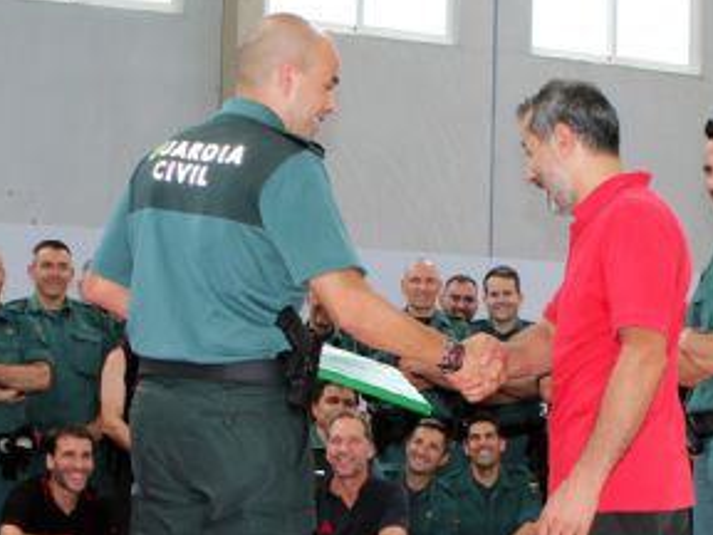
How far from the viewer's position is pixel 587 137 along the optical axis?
4001 millimetres

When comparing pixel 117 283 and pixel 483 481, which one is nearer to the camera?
pixel 117 283

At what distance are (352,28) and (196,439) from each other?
454 inches

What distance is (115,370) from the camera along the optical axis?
7.81 metres

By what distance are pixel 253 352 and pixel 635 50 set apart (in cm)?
1304

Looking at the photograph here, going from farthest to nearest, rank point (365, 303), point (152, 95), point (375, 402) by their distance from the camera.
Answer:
1. point (152, 95)
2. point (375, 402)
3. point (365, 303)

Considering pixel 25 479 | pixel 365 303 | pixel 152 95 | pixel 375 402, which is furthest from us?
pixel 152 95

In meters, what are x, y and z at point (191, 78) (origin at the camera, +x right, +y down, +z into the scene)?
(-1.48, -1.70, 14.29)

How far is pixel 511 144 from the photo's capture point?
50.9ft

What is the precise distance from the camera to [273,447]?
3.78 metres

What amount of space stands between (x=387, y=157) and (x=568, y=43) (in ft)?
7.83

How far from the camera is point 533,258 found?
15549mm

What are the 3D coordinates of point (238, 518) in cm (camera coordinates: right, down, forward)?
(-28, 60, 376)

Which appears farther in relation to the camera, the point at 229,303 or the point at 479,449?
the point at 479,449

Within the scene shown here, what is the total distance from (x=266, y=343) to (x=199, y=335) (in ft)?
0.53

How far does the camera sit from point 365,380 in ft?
13.4

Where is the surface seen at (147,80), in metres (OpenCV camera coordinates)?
(-1.86, -1.66, 14.09)

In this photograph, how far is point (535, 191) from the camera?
15.6 m

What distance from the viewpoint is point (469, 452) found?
848 cm

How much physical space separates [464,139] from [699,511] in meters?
10.4

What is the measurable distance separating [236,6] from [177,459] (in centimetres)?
1069

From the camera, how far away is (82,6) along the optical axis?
13.9 meters
